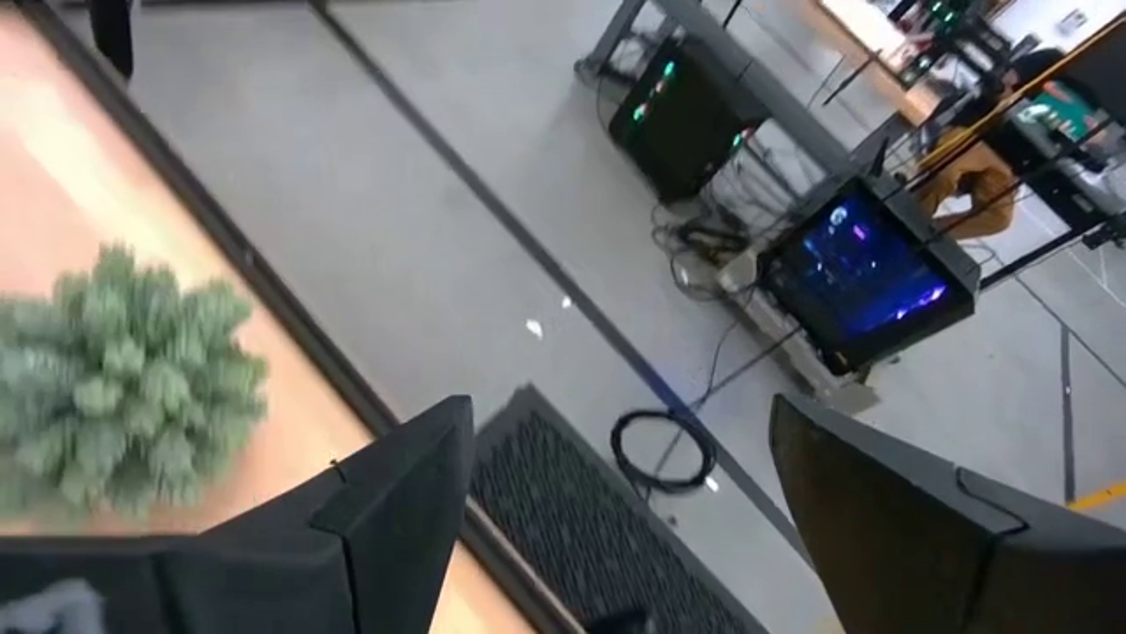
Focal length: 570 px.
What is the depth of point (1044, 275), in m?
4.187
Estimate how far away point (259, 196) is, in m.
1.492
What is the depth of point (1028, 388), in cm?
315.5
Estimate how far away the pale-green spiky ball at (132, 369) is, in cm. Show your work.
Actual span ≈ 14.2 cm
Endpoints: (132, 256), (132, 513)
Span in the image = 513 - 256 = 257 px
Distance = focal length × actual span / span in the image = 570 × 14.2 / 257 = 31.5 cm
